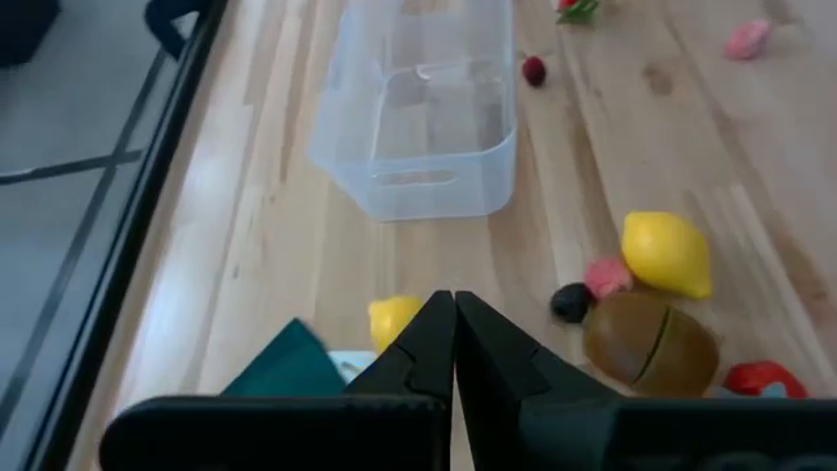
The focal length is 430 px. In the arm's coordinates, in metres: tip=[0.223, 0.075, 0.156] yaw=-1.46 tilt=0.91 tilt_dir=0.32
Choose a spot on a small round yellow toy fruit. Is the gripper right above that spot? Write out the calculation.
Small round yellow toy fruit: pixel (663, 244)
Going straight down, the gripper lands at: (513, 414)
Gap right in the picture: about 0.099 m
Gap up in the picture: about 0.086 m
Picture right, in the arm's axes = (cos(yaw), sin(yaw)) = (cos(-1.46), sin(-1.46)) = (0.111, -0.994)
Picture up, in the arm's axes = (-sin(yaw), cos(yaw)) = (0.994, 0.111)
Move = gap right * picture right + gap up * picture up = 0.099 * (0.111, -0.994) + 0.086 * (0.994, 0.111) = (0.096, -0.089) m
Target = tip + move = (0.223, 0.075) + (0.096, -0.089) = (0.319, -0.014) m
Length of the move = sqrt(0.096^2 + (-0.089)^2) = 0.131 m
Lined up (within 0.02 m)? 0.131 >= 0.02, so no
